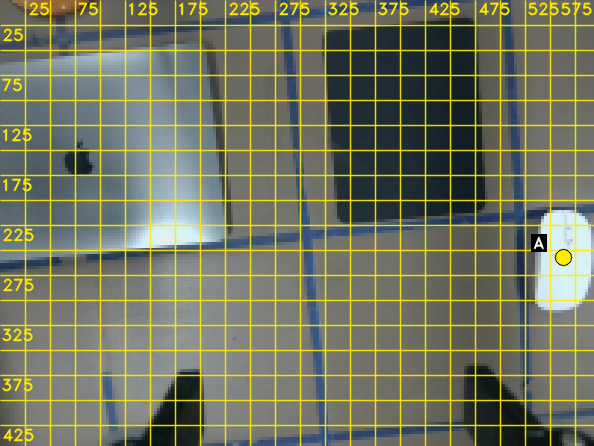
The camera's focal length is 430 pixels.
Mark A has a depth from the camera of forty-seven centimetres.
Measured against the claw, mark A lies right.
